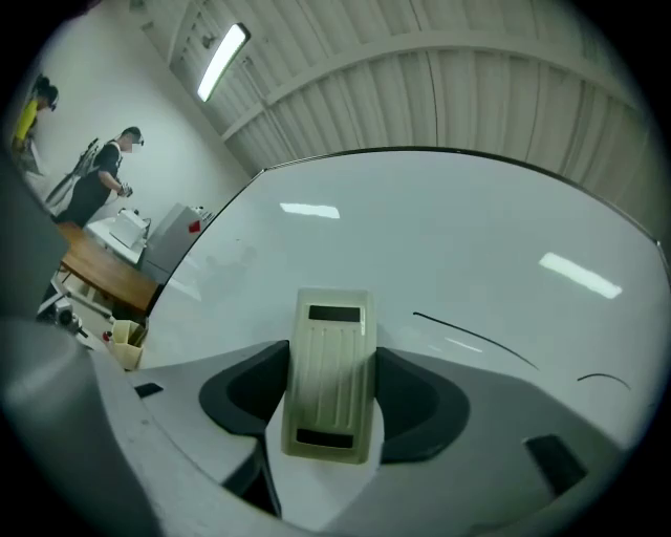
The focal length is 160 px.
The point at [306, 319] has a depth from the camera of 9 cm.
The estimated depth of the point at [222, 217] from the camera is 41 cm.
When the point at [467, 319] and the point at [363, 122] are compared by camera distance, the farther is the point at [363, 122].
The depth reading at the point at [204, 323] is 19 cm.
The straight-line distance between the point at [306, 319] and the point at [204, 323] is 21 cm.
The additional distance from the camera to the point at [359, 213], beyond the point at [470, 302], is 9 cm.
